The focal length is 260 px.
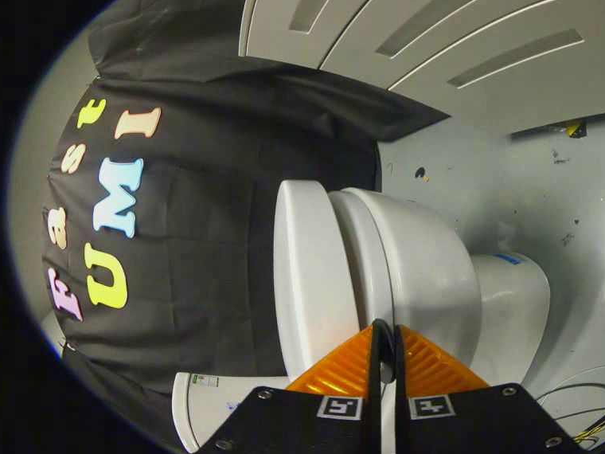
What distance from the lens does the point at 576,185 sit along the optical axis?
0.577ft

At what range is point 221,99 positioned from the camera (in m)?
0.936

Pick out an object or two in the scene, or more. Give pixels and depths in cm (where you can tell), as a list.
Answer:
- grey floor (591,193): 15.5 cm
- black cloth wall (194,240): 93.8 cm
- toilet (425,273)

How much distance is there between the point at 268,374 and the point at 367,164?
3.470ft

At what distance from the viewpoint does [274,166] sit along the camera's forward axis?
3.189 feet

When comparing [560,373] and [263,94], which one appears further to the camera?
[263,94]

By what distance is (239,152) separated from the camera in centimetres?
96.5

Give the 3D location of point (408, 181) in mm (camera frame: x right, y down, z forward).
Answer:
(274, -137, 632)

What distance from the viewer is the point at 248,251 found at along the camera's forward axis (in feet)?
3.098

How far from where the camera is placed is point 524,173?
0.867ft

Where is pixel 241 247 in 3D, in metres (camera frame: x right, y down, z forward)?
(-0.228, 0.083, 0.944)

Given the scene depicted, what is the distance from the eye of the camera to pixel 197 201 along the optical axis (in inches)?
37.30

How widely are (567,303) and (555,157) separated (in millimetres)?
226

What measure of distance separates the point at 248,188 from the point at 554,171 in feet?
3.005

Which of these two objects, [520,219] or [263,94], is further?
[263,94]

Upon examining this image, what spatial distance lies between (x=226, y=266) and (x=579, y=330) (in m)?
0.985

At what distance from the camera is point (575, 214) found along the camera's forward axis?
0.587 feet

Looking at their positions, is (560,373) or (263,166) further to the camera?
(263,166)
